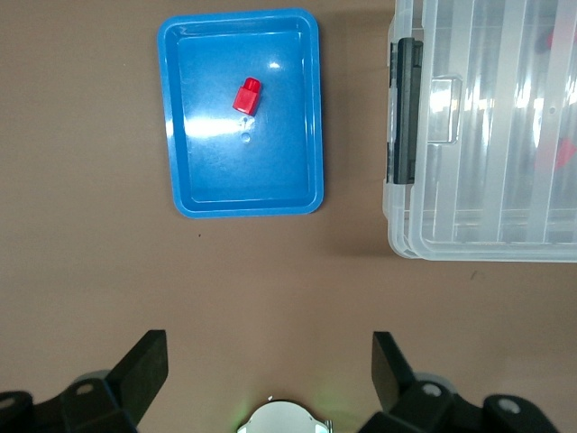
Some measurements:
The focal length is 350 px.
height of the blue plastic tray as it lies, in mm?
29
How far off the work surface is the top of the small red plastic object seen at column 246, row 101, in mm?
30
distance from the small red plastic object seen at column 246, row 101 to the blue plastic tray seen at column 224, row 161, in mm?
114
